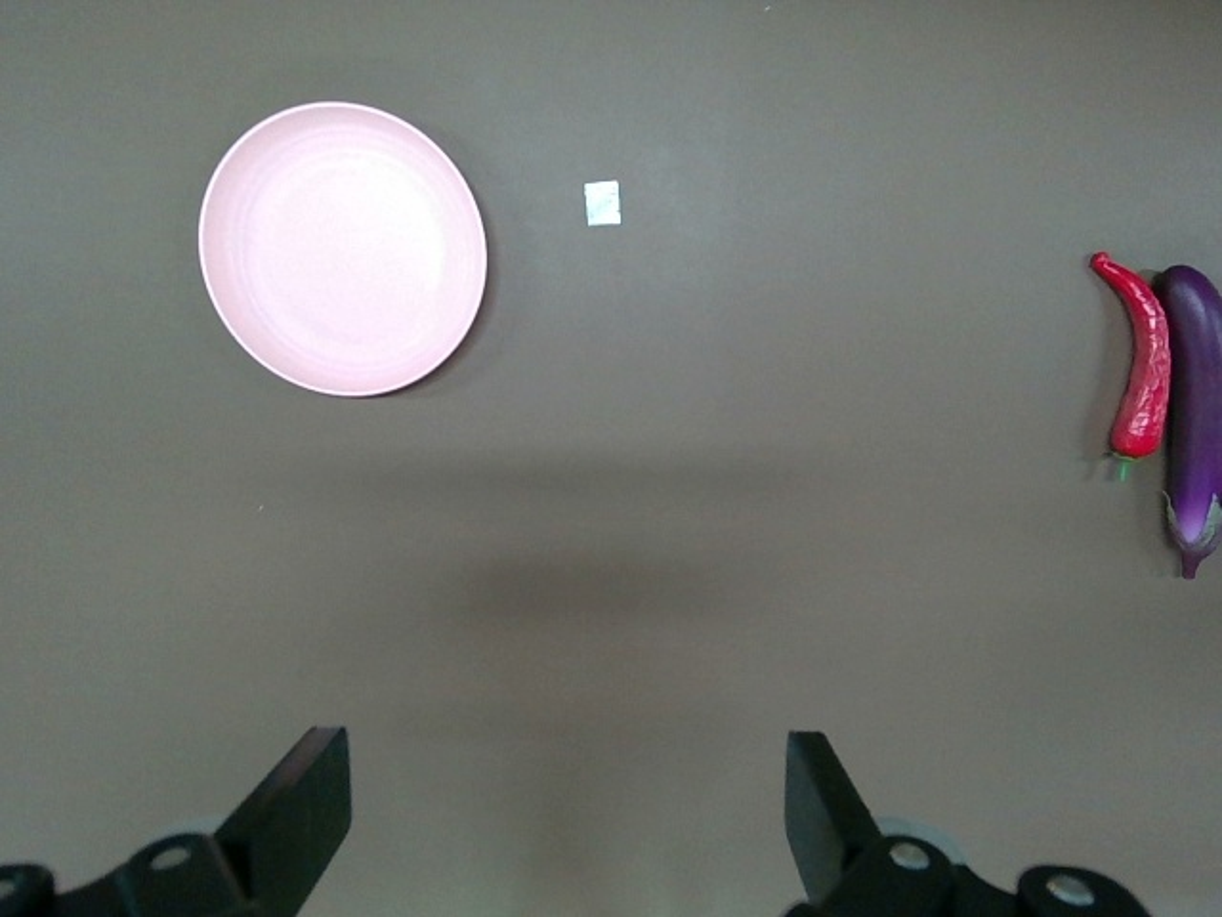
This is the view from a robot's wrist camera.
Input: what is distance of the purple eggplant to the camera
Use a full sentence.
Output: The image puts the purple eggplant at a depth of 537 millimetres.
Input: For my lab report, what is the width of the pink plate? Use a full sentence.
Output: The breadth of the pink plate is about 198 millimetres.
